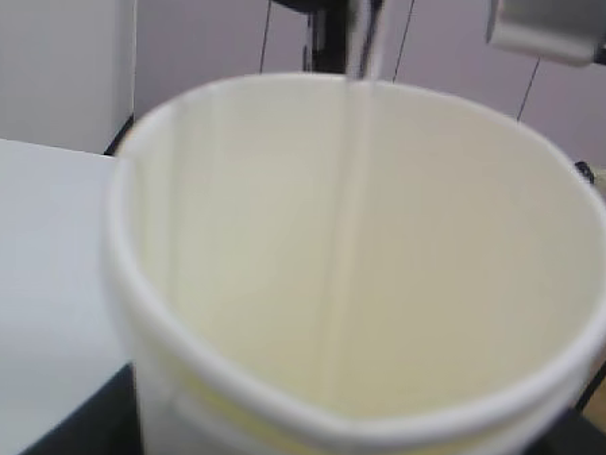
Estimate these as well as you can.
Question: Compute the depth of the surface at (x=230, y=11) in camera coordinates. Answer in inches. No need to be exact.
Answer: 75in

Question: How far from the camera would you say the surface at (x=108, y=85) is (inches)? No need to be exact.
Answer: 68in

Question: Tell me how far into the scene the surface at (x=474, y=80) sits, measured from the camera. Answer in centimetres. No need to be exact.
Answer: 206cm

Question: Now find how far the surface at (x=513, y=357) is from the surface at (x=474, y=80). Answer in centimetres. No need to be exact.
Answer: 207cm

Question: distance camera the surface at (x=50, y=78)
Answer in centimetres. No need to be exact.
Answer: 131cm

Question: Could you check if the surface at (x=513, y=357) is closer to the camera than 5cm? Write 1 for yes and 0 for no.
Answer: 0

